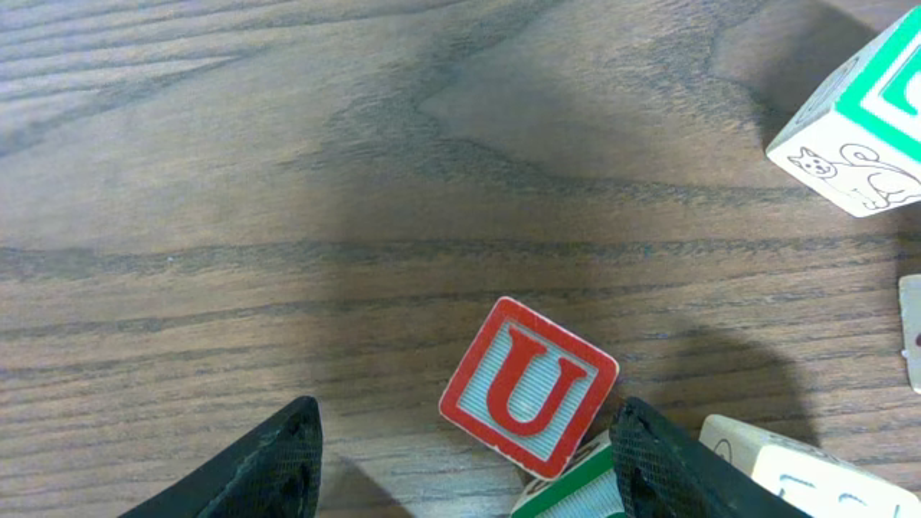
After spinning the image half a turn, is the cube at (845, 146) on the left-hand side? yes
Supposing the image were spun a quarter turn four times, would the cube at (845, 146) lie to the right or left of the block at (533, 380)? right
Suppose the image is a map with north at the bottom. Is the cube at (845, 146) north of the block at (533, 380)? no
